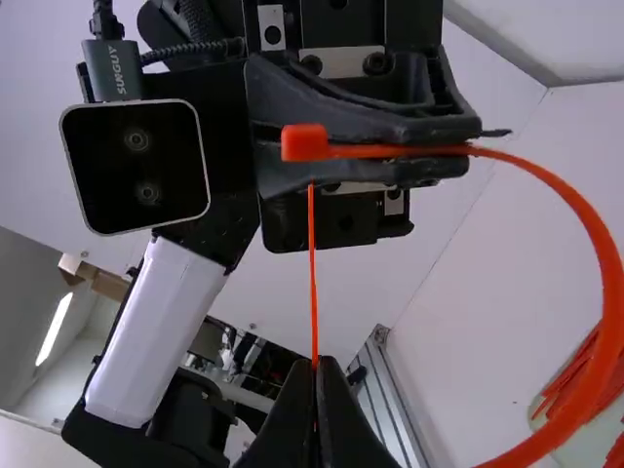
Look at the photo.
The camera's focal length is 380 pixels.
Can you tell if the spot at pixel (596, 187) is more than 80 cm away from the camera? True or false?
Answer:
False.
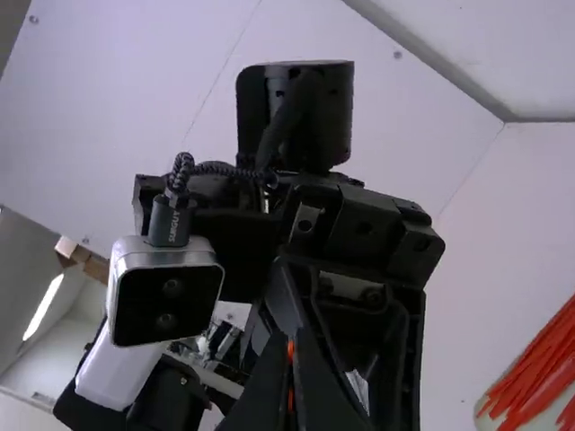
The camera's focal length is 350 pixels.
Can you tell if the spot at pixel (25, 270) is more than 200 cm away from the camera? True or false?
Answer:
True.
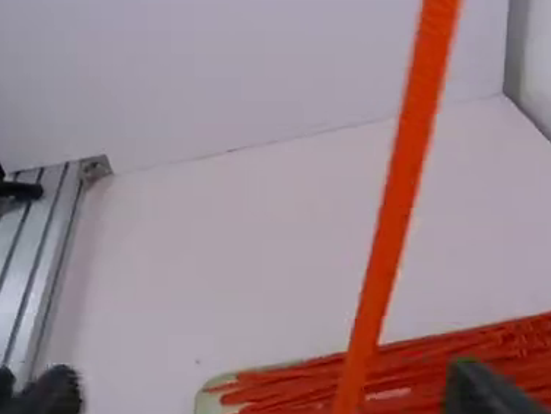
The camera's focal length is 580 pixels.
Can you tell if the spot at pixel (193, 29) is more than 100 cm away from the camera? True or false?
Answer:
False.
